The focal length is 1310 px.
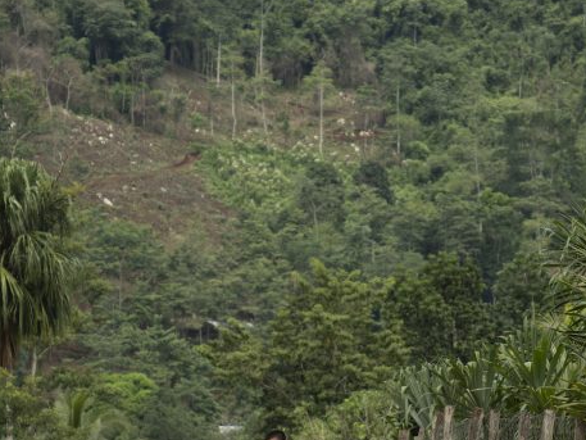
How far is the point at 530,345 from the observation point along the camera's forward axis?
61.9ft

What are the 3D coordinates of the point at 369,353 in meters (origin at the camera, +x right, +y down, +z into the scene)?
(2.39, 4.13, 40.71)

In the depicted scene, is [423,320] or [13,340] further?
[423,320]

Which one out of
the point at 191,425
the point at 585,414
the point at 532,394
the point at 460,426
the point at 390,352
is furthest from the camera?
the point at 191,425

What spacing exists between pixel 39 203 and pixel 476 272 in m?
18.4

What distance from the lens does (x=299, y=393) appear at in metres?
38.9

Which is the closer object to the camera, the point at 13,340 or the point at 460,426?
the point at 460,426

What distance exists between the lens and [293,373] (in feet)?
130

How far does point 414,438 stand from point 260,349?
19.5 m

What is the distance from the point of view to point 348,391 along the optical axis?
38.1 metres

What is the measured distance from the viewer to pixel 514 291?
154 ft

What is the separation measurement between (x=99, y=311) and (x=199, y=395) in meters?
12.8

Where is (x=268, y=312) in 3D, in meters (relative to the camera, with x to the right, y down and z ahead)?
(-1.47, 5.57, 79.32)

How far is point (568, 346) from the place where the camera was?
12974 millimetres

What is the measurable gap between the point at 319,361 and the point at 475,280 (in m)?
7.88

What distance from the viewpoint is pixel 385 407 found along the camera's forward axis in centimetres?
3095

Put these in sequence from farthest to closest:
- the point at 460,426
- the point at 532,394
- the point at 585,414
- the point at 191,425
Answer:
1. the point at 191,425
2. the point at 460,426
3. the point at 532,394
4. the point at 585,414

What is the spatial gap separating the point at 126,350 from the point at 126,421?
23.6 metres

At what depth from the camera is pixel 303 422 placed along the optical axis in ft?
116

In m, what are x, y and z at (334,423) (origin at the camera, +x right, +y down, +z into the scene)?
(1.01, 5.03, 32.48)

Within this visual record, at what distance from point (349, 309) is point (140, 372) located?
30.0 meters

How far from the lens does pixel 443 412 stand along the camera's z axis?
743 inches
